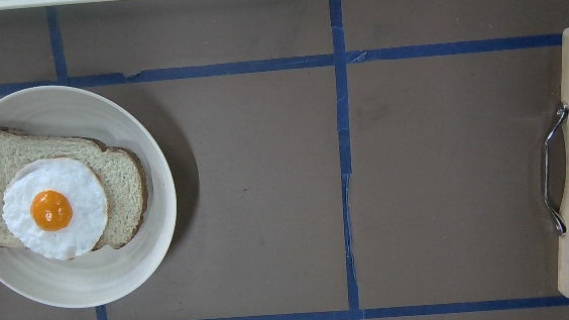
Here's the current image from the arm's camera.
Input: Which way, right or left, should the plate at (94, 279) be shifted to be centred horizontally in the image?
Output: right
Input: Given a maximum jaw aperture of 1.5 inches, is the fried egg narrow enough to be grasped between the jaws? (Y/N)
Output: N
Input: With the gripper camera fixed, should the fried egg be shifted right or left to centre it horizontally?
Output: right
